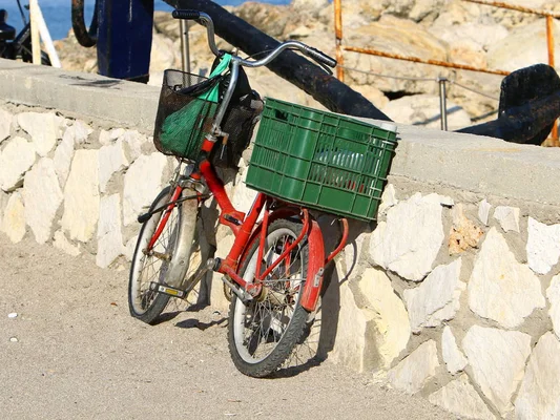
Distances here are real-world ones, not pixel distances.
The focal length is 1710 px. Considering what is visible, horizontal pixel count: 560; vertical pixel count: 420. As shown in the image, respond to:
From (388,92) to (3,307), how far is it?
1141 cm

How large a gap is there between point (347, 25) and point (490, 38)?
6.94 ft

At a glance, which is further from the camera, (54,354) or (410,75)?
(410,75)

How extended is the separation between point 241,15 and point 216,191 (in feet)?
54.6

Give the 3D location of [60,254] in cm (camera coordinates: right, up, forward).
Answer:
(-122, -25, 951)

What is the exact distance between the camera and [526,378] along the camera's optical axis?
5828 mm

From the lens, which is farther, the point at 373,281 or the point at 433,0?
the point at 433,0

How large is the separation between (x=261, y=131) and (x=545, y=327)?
1.46 metres

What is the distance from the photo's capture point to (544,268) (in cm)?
572

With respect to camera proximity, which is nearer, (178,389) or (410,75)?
(178,389)

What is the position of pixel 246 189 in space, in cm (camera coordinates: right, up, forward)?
(-15, 9, 770)

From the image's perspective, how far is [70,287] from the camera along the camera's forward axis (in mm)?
8752

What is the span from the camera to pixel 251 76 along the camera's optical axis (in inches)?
753

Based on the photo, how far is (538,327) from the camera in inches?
227

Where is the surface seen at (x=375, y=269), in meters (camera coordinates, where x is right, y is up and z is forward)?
(0.38, -0.23, 6.76)

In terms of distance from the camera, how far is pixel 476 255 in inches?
242

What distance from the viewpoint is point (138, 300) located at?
800 centimetres

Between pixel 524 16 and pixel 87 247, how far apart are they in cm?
1604

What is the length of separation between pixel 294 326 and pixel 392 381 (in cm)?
56

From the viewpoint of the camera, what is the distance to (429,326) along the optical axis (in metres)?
6.41

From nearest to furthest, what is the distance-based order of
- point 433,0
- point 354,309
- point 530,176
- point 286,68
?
point 530,176
point 354,309
point 286,68
point 433,0

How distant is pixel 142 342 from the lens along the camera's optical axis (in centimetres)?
751

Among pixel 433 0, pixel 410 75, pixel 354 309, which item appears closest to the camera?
pixel 354 309
